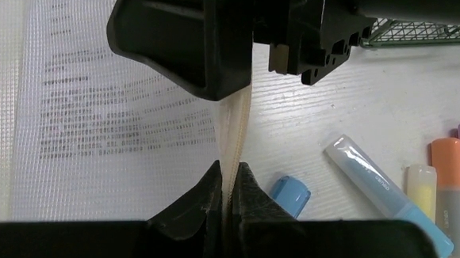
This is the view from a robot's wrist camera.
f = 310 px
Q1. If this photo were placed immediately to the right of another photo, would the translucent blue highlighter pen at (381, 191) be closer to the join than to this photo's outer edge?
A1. no

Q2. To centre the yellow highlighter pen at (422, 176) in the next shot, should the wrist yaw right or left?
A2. right

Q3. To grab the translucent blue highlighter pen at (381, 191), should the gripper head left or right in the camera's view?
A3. right

